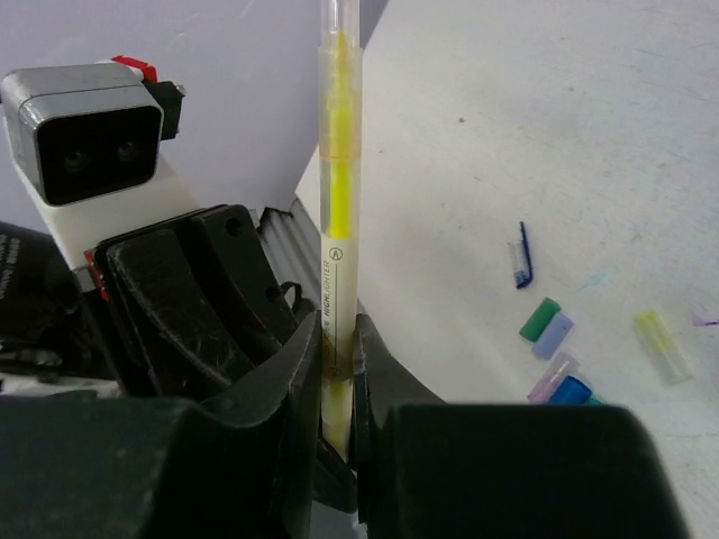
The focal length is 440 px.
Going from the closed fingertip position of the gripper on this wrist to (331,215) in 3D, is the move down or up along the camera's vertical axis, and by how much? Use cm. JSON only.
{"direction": "up", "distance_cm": 3.2}

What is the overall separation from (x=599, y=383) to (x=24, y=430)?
0.951ft

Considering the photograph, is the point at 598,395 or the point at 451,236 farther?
the point at 451,236

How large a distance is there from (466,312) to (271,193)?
0.450m

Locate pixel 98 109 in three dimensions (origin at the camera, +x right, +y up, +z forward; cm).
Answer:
(-8.4, 5.4, 14.0)

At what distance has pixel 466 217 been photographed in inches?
14.79

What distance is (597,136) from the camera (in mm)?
295

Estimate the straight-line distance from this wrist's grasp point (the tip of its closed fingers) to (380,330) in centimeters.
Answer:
29.4

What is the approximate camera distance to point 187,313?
6.22 inches

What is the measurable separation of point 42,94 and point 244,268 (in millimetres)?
85

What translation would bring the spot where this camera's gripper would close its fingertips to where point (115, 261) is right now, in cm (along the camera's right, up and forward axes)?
(-7.8, 2.2, 0.0)

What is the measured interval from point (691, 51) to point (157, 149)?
30.1 cm

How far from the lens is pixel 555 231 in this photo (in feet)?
1.003

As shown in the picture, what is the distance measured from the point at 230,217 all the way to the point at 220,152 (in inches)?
20.01

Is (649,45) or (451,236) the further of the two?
(451,236)

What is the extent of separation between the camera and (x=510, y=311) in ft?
1.056

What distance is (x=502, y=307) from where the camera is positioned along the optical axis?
32.8cm

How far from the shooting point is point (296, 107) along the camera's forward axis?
2.108 feet

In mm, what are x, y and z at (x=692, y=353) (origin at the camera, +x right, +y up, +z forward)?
(174, -40, 228)

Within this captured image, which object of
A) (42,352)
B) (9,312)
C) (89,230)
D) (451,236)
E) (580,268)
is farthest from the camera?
(451,236)

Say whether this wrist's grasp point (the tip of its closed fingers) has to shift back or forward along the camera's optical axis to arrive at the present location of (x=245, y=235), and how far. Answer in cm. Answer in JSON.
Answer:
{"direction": "forward", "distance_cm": 3.3}

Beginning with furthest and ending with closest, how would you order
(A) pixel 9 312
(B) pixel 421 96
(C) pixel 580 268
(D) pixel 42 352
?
(B) pixel 421 96, (C) pixel 580 268, (D) pixel 42 352, (A) pixel 9 312

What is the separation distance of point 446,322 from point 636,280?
0.491ft

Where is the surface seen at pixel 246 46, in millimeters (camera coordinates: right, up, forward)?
(-148, 301, 572)

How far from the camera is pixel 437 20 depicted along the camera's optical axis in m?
0.464

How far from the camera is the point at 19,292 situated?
197 millimetres
